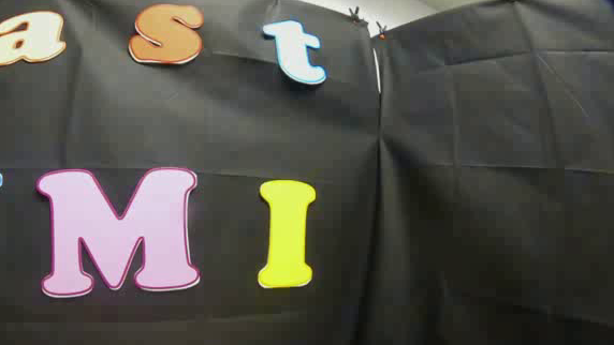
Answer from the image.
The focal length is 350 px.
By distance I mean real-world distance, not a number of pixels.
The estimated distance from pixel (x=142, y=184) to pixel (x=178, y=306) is 323 millimeters.
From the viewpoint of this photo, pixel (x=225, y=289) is 739 millimeters away.
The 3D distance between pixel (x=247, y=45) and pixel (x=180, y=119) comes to 343 millimeters.
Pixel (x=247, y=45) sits 940 millimeters from the camera.
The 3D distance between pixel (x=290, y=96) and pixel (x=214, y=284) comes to 602 millimeters.
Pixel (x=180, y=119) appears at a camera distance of 784 millimeters.
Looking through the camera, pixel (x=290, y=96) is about 963 millimeters away.
